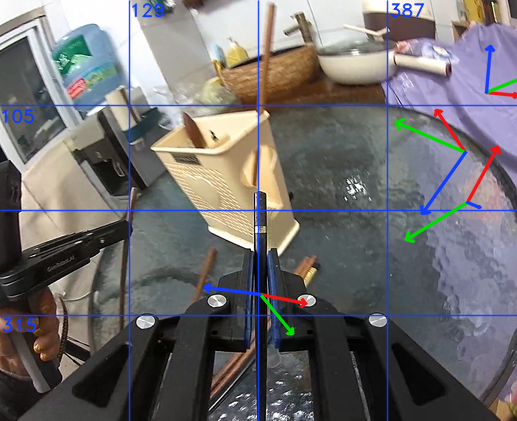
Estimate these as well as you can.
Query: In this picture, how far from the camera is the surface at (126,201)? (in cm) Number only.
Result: 102.8
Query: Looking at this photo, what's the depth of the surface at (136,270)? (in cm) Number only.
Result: 34.8
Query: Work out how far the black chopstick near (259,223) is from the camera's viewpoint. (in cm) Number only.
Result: 12.3
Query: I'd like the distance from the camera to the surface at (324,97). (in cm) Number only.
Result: 62.4
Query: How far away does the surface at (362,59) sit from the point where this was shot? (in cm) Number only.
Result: 51.4
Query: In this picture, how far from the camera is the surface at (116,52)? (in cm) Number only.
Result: 73.7
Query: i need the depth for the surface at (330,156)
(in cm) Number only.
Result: 39.6
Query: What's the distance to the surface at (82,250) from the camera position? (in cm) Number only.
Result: 13.9
